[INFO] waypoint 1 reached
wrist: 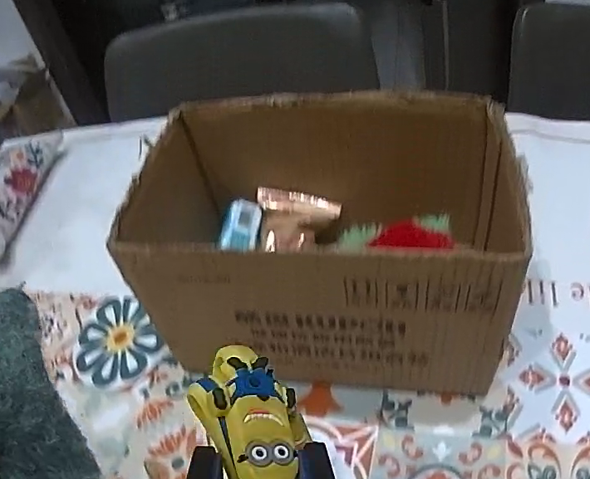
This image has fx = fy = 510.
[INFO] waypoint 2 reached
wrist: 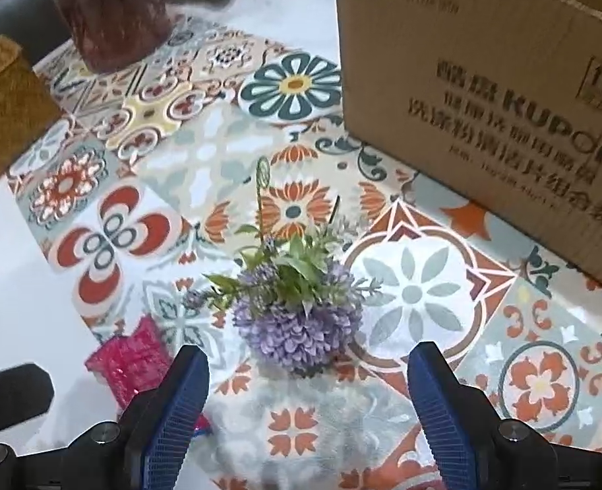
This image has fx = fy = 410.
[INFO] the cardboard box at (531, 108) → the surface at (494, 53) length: 31 millimetres.
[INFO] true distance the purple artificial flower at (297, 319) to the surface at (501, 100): 142 millimetres.
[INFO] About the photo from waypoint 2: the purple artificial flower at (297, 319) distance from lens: 176 millimetres.
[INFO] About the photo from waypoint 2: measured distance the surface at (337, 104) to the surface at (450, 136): 121 millimetres.
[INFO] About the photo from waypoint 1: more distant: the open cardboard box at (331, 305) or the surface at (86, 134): The surface at (86, 134).
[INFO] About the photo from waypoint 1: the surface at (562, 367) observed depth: 339 millimetres.
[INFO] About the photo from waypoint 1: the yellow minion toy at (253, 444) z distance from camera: 104 millimetres.
